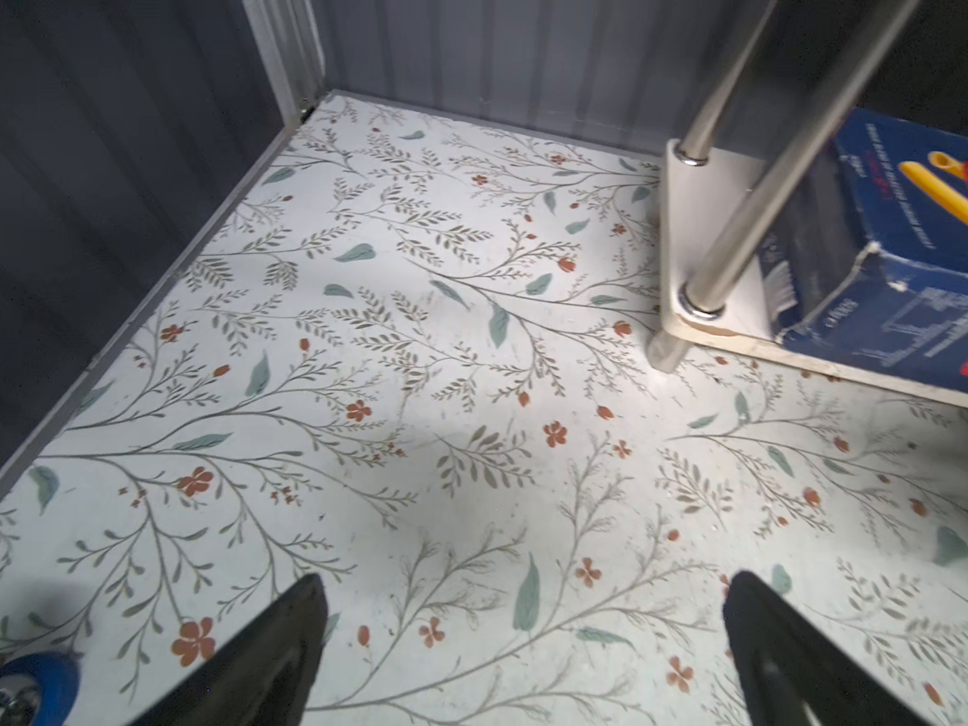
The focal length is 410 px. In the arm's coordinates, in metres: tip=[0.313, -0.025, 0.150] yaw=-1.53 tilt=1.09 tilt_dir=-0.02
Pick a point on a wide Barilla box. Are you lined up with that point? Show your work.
Wide Barilla box: at (934, 258)
Where the gripper would land if lowered vertically: (492, 639)
Offset right in the image ≈ 0.195 m
Offset up in the image ≈ 0.132 m
Image right, in the arm's axes = (cos(yaw), sin(yaw)) = (cos(-1.53), sin(-1.53)) = (0.041, -0.999)
Image up, in the arm's axes = (-sin(yaw), cos(yaw)) = (0.999, 0.041)
Move = offset right × image right + offset up × image up = 0.195 × (0.041, -0.999) + 0.132 × (0.999, 0.041) = (0.140, -0.189) m
Target = tip + move = (0.313, -0.025) + (0.140, -0.189) = (0.453, -0.214) m
Length of the move = √(0.140² + (-0.189)²) = 0.235 m
Lined up (within 0.02 m)? 0.235 ≥ 0.02, so no
